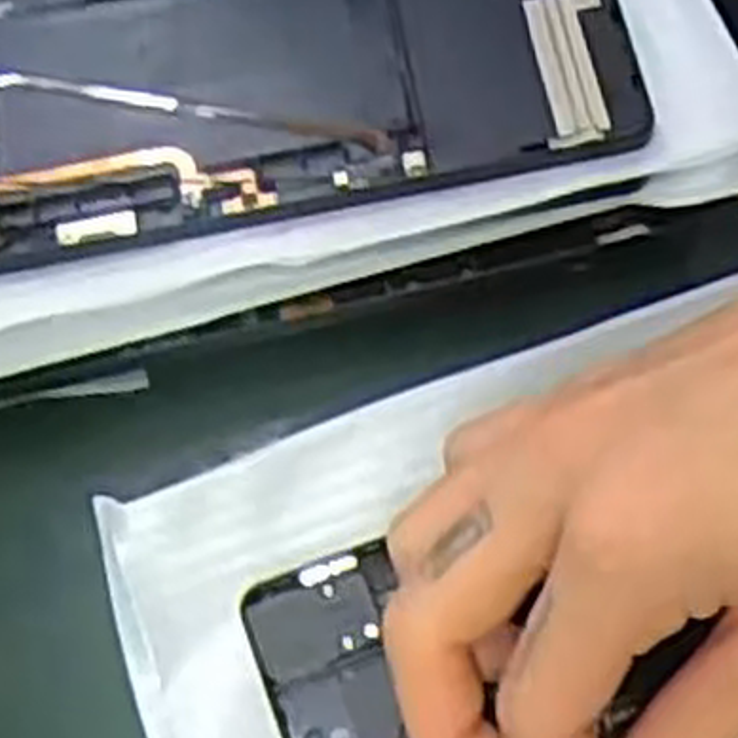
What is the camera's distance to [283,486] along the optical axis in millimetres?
363

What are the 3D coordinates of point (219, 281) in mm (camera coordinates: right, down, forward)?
(-36, -21, 368)

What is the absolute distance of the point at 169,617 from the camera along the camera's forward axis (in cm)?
35.3

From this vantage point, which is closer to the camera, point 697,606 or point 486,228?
point 697,606

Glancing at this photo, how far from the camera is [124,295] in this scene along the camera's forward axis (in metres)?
0.369

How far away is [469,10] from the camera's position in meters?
0.409

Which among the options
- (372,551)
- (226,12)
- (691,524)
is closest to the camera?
(691,524)

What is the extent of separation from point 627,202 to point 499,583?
0.394 feet

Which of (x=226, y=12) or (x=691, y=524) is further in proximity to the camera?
(x=226, y=12)

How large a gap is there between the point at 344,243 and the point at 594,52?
0.091 metres

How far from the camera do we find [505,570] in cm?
29.9

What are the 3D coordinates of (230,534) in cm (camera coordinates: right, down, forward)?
(-3.3, 4.0, 35.9)

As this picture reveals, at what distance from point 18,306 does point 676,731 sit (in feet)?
0.609

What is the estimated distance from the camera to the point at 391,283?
37.9 centimetres

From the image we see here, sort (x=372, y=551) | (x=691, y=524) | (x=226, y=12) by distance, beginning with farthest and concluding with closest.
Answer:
(x=226, y=12), (x=372, y=551), (x=691, y=524)

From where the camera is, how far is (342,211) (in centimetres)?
37.7

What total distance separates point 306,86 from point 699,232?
0.110 meters

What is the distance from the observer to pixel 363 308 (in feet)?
1.265

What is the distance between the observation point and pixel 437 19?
1.343 feet

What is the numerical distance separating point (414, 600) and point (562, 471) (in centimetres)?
4.2

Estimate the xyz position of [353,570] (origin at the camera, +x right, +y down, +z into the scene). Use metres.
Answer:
(-0.004, 0.047, 0.352)

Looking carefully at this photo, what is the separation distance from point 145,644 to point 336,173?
0.126 m
